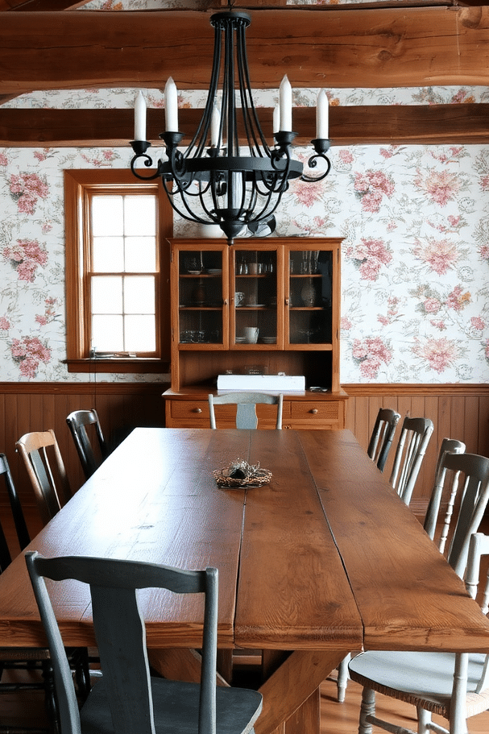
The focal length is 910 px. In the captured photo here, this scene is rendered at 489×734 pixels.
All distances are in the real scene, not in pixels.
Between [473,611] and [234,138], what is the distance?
188 centimetres

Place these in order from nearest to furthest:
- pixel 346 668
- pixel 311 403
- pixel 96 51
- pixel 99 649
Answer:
pixel 99 649 < pixel 346 668 < pixel 96 51 < pixel 311 403

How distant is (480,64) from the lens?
4.01 meters

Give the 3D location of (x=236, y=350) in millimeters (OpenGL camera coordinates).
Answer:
(-55, 108, -6115)

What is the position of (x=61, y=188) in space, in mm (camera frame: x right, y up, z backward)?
(-1279, 1249, -6326)

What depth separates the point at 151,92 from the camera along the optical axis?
5.97 meters

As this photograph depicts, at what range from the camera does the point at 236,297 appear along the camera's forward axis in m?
6.01

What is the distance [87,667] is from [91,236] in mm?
4047

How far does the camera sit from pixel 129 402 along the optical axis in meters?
6.46

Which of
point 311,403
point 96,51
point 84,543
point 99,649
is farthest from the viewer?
point 311,403

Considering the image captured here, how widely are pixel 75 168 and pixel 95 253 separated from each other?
0.61 metres

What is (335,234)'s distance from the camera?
632cm

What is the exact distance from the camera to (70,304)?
6406 mm

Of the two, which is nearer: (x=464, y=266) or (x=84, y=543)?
(x=84, y=543)

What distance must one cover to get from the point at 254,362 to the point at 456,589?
4169 millimetres

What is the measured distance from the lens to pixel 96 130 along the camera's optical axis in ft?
18.7

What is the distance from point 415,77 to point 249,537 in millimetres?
2399

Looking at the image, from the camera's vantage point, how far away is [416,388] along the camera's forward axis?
6378 millimetres

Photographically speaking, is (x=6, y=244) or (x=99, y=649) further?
(x=6, y=244)

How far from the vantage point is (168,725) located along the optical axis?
212cm

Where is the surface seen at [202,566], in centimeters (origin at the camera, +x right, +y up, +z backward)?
(-11, -51, -230)

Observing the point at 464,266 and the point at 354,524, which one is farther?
the point at 464,266

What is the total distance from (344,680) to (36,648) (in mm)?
1553
